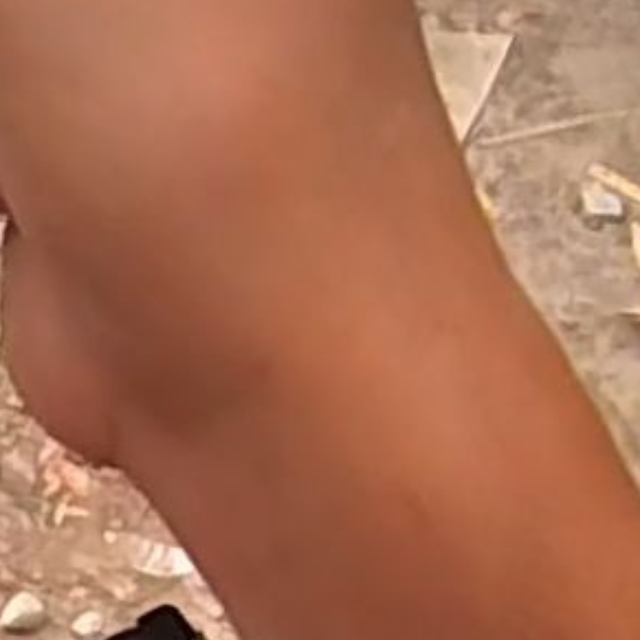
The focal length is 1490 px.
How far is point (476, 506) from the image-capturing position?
0.470ft

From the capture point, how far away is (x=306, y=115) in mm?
136

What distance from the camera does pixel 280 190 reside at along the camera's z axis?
136mm

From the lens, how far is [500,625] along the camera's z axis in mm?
147

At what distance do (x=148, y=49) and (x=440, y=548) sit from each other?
0.179 feet

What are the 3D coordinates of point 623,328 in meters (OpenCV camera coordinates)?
(0.208, 0.005, 1.054)

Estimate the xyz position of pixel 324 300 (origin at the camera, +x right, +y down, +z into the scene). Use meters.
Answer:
(0.000, -0.002, 0.139)

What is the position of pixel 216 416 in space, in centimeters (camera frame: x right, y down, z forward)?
(-1.0, 0.9, 14.6)

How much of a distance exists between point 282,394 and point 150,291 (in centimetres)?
1.6

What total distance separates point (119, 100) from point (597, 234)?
1015 millimetres

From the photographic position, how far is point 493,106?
1.26 metres

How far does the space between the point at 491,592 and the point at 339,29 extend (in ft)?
0.18

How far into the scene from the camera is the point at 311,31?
137mm

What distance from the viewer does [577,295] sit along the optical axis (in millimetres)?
1076

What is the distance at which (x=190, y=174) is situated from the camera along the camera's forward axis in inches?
5.27

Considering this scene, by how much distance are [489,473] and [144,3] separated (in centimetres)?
5.4

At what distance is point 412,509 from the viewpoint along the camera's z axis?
0.470 ft

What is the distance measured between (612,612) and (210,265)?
0.05 metres
